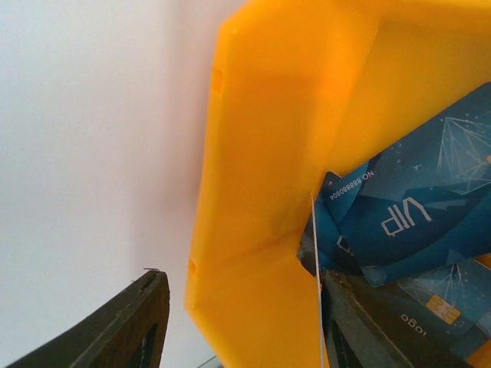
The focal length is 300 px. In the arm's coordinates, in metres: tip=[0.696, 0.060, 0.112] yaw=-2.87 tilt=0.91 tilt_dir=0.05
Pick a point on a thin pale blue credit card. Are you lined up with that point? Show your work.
Thin pale blue credit card: at (411, 211)
Where the gripper would land if lowered straight down: (375, 226)
Offset right in the picture ≈ 0.015 m
Offset up in the picture ≈ 0.011 m
Picture right, in the arm's axes = (cos(yaw), sin(yaw)) = (cos(-2.87), sin(-2.87)) = (-0.963, -0.268)
Picture up, in the arm's axes = (-sin(yaw), cos(yaw)) = (0.268, -0.963)
Move = offset right × picture right + offset up × picture up = 0.015 × (-0.963, -0.268) + 0.011 × (0.268, -0.963) = (-0.011, -0.015) m
Goal = tip + move = (0.696, 0.060) + (-0.011, -0.015) = (0.685, 0.045) m
Distance to move = √((-0.011)² + (-0.015)²) = 0.019 m
Lined up (within 0.02 m)? 0.019 < 0.02, so yes
